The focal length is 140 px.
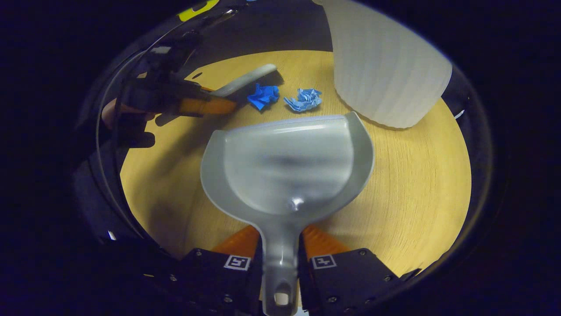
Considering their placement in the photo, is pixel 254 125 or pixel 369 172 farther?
pixel 254 125

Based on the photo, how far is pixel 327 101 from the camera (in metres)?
0.213

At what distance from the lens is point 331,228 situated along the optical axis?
0.141 metres

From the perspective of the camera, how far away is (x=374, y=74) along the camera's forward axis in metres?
0.104

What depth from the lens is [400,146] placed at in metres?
0.158

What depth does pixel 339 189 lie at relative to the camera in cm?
14.5

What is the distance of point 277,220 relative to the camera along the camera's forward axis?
129mm

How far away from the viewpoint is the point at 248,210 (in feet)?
0.480

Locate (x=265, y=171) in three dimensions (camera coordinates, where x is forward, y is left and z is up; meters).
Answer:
(0.174, 0.020, -0.014)

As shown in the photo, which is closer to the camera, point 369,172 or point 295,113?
point 369,172

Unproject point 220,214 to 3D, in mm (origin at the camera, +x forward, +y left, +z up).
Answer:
(174, 88, -87)

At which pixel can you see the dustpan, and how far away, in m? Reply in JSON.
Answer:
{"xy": [287, 166], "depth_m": 0.171}

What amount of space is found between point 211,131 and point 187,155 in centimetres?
7.1

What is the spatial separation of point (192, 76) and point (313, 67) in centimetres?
52.0

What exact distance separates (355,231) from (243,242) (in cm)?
12.8

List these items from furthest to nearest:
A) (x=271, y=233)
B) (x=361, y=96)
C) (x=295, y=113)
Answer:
(x=295, y=113) → (x=361, y=96) → (x=271, y=233)

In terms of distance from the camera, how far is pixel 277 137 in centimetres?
18.8

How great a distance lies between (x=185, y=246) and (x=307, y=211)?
0.229 meters
